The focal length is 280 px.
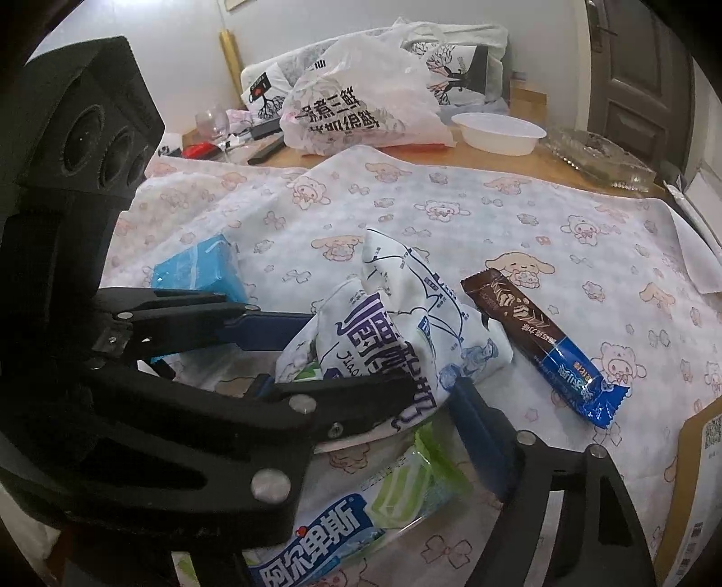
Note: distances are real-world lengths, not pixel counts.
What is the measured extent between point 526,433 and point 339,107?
0.347 metres

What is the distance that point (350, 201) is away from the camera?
250 mm

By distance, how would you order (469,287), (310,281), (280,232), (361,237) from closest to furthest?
(469,287) < (310,281) < (361,237) < (280,232)

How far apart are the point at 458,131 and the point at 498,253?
0.301 m

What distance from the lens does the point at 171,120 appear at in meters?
1.186

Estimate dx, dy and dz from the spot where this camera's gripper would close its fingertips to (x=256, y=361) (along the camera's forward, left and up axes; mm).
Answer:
(20, 60, 6)

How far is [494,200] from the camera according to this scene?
21.9cm

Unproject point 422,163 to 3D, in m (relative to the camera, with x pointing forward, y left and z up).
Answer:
(0.288, -0.073, 0.168)

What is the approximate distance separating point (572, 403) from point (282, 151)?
0.528m

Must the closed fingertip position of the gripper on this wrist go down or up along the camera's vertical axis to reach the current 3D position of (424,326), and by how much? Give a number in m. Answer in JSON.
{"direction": "up", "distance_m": 0.030}

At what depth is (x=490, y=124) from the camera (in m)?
0.324

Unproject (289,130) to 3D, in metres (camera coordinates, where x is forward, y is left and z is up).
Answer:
(0.326, 0.099, 0.251)

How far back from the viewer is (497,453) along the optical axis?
64 millimetres

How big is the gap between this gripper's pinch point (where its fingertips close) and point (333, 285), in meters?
0.074

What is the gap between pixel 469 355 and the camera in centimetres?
10.7

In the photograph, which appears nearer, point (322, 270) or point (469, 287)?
point (469, 287)

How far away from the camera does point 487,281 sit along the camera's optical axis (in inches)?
5.70

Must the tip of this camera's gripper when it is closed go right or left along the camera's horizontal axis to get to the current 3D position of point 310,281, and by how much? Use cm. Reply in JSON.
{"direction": "left", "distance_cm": 3.5}

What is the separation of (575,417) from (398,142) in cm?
33.5

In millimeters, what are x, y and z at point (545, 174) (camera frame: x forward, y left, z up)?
(250, -223, 161)

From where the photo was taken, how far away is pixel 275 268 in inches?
7.96

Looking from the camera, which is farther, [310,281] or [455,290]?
[310,281]

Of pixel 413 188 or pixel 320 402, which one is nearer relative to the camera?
pixel 320 402

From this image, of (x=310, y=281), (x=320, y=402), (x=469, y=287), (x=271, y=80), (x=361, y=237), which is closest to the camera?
(x=320, y=402)

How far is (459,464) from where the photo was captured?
0.099 m

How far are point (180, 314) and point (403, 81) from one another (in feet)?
1.113

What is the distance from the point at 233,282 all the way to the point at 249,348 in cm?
6.0
